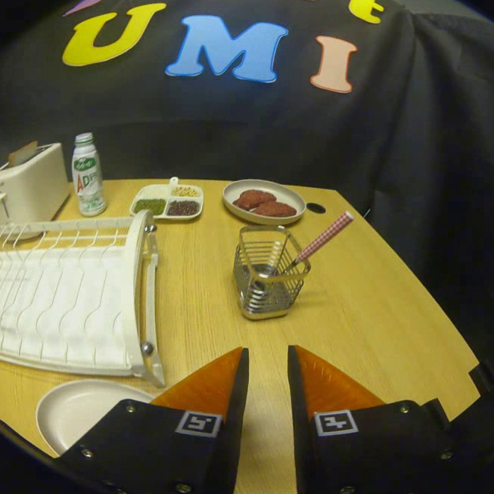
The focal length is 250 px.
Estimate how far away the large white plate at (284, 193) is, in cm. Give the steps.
Actual span ≈ 19.8 cm
Edge pixels: (223, 199), (305, 205)
Apparent span = √((305 - 223)² + (205 - 199)²) = 82 px
Depth = focal length × actual span / apparent span = 250 × 19.8 / 82 = 60.4 cm
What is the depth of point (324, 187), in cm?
92.4
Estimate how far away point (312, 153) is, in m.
0.823
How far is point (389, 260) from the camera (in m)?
0.507
